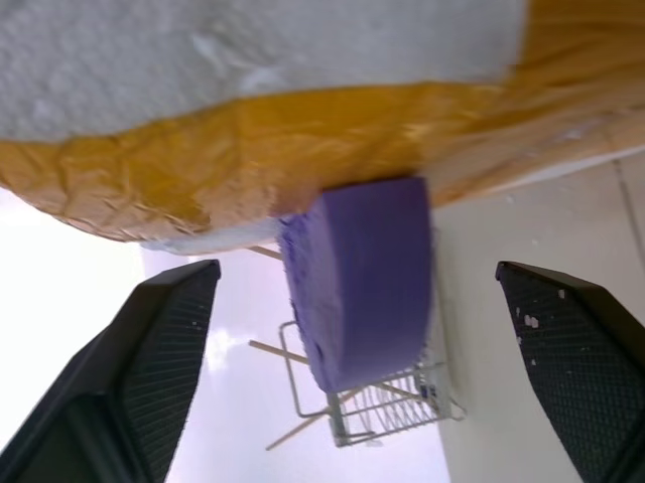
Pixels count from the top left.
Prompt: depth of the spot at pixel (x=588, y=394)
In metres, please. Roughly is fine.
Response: 0.07 metres, roughly.

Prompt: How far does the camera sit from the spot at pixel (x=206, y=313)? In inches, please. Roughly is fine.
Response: Depth: 4 inches.

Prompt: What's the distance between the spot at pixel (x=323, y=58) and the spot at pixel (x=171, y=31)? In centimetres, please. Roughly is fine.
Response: Straight line: 2 centimetres.

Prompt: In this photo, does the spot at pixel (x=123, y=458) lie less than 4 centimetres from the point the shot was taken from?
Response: nope

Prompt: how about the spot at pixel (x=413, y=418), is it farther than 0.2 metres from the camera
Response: yep

